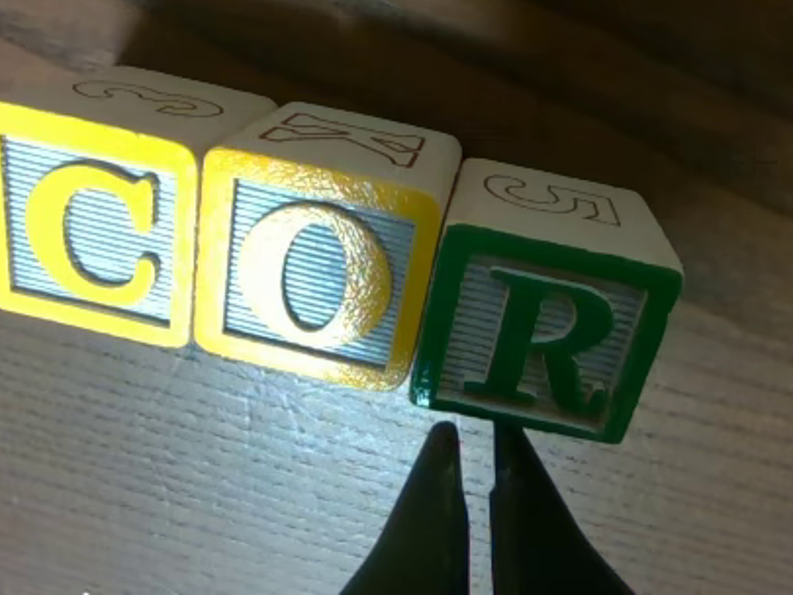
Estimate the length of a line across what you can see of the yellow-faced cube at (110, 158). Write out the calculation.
True size ~ 3.9 cm
Opposite edges: (73, 323), (131, 69)
Apparent size = sqrt((131 - 73)**2 + (323 - 69)**2) = 261 px
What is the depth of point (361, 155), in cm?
8.2
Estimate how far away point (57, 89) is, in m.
0.084
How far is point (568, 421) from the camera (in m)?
0.085
